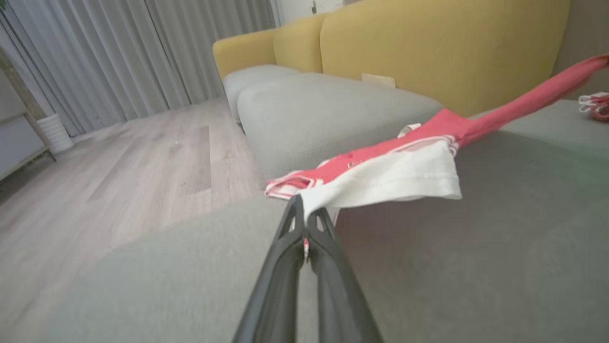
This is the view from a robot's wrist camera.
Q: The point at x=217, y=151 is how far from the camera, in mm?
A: approximately 1587 millimeters
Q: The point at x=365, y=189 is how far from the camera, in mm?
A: approximately 118 millimeters
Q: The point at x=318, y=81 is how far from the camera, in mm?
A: approximately 1106 millimeters
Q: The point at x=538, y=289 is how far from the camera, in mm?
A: approximately 176 millimeters
